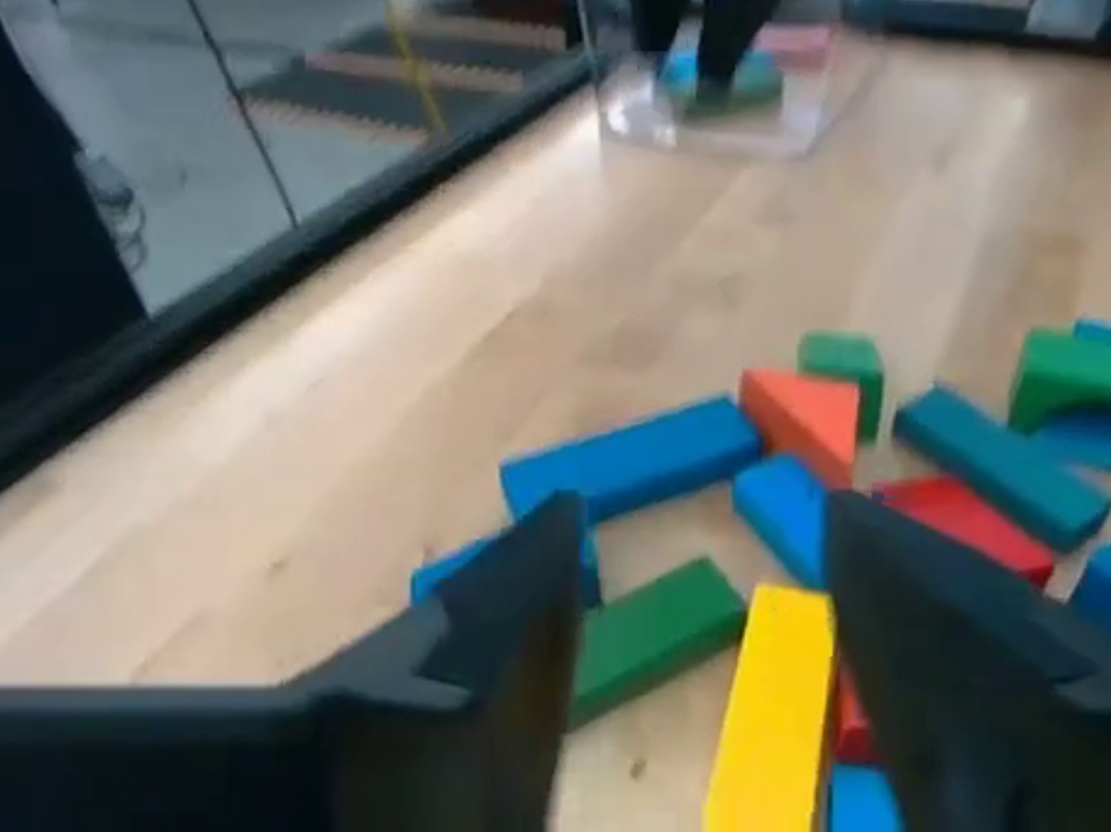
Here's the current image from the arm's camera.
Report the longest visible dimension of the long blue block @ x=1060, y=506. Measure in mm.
71
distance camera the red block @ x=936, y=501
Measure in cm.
25.8
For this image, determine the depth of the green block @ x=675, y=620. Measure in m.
0.222
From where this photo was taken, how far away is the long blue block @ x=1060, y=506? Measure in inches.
9.8
